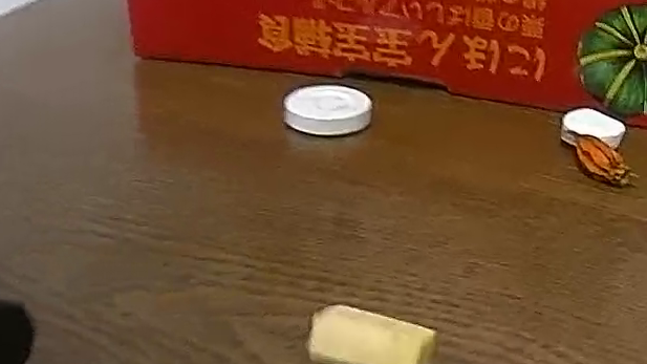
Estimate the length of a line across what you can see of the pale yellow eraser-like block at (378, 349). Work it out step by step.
True span ≈ 3.6 cm
Opposite edges: (309, 331), (430, 363)
Apparent span = √((430 - 309)² + (363 - 331)²) = 125 px
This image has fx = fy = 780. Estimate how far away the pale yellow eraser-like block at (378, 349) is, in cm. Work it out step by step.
Depth = focal length × true span / apparent span = 780 × 3.6 / 125 = 22.5 cm
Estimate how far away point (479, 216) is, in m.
0.304
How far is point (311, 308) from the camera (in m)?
0.255
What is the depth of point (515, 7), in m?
0.364
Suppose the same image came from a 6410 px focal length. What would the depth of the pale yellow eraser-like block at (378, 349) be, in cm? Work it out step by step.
Depth = focal length × true span / apparent span = 6410 × 3.6 / 125 = 184.6 cm
